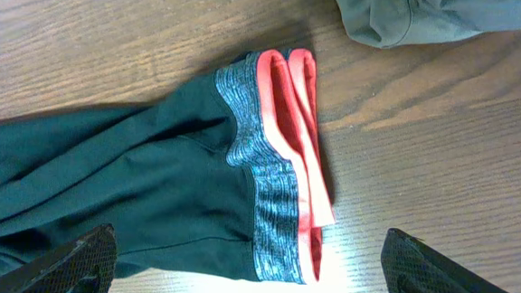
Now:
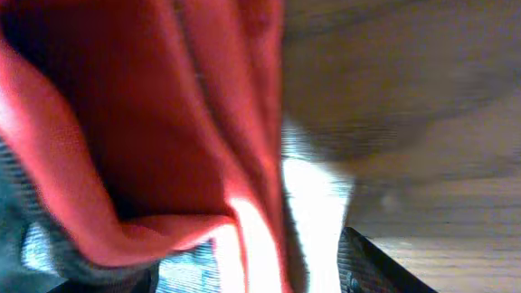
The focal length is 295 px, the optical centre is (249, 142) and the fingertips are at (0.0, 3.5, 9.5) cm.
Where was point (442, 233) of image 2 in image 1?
[377, 145]
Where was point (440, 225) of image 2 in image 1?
[375, 141]
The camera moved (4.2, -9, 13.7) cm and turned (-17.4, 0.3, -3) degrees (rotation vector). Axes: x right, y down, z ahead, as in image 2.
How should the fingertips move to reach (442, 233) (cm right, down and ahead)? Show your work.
Match in image 1: (377, 145)
Lens distortion: small
Corrected for the turn = (377, 145) rotated by (17.4, -0.3, 3) degrees = (382, 60)
Disparity in y = 60 - 233 = -173 px
Pixels from centre = 60 - 142 = -82 px
Depth = (focal length × move down - pixels from centre × move ahead) / disparity = (295 × (-9) - (-82) × 13.7) / (-173) = (-2655 - (-1123.4)) / (-173) = -1531.6 / (-173) = 8.9 cm
Right of the camera = (x - centre x) × depth / focal length = (442 - 249) × 8.9 / 295 = 5.8 cm
Down from the camera = (y - centre y) × depth / focal length = (233 - 142) × 8.9 / 295 = 2.7 cm
Offset = (right, down, depth) - fingertips = (5.8, 2.7, 8.9) - (0.0, 3.5, 9.5) = (5.8, -0.8, -0.6) cm
Between the fingers? no
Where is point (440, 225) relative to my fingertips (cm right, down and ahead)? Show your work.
Match in image 1: (375, 141)
Lens distortion: small
Corrected for the turn = (375, 141) rotated by (17.4, -0.3, 3) degrees = (381, 56)
Disparity in y = 56 - 225 = -169 px
Pixels from centre = 56 - 142 = -86 px
Depth = (focal length × move down - pixels from centre × move ahead) / disparity = (295 × (-9) - (-86) × 13.7) / (-169) = (-2655 - (-1178.2)) / (-169) = -1476.8 / (-169) = 8.7 cm
Right of the camera = (x - centre x) × depth / focal length = (440 - 249) × 8.7 / 295 = 5.6 cm
Down from the camera = (y - centre y) × depth / focal length = (225 - 142) × 8.7 / 295 = 2.4 cm
Offset = (right, down, depth) - fingertips = (5.6, 2.4, 8.7) - (0.0, 3.5, 9.5) = (5.6, -1.1, -0.8) cm
Between the fingers? no
